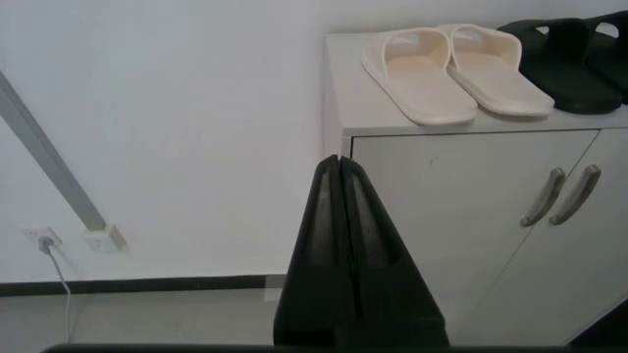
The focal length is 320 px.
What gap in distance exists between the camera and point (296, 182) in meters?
0.742

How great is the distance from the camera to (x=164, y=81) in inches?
22.76

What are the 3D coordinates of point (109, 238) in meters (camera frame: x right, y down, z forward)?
(-0.508, 0.148, 0.804)

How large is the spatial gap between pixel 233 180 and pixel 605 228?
0.661m

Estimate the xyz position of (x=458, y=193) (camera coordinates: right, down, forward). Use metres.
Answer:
(0.174, 0.016, 0.376)

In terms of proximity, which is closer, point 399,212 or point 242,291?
point 399,212

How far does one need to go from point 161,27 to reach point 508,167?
0.547m

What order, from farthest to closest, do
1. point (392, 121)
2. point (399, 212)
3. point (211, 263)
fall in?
point (211, 263)
point (399, 212)
point (392, 121)

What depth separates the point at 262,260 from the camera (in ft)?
3.061

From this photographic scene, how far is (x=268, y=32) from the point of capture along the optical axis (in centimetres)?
53.5

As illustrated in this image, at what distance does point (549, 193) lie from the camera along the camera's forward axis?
1.225 ft

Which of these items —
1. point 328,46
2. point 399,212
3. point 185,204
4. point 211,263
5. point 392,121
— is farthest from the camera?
point 211,263

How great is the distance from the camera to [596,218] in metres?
0.424

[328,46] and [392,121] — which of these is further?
[328,46]

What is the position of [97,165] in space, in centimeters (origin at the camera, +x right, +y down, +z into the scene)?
(-46.1, -3.2, 69.0)

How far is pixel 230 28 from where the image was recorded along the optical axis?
1.735 feet

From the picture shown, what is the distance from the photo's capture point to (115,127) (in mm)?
634

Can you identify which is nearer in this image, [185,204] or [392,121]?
[392,121]

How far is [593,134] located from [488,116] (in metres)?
0.118

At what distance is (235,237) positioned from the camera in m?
0.861

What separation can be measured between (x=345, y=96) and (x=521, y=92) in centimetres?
17.8

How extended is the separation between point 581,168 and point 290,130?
463mm

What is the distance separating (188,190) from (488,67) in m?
0.638
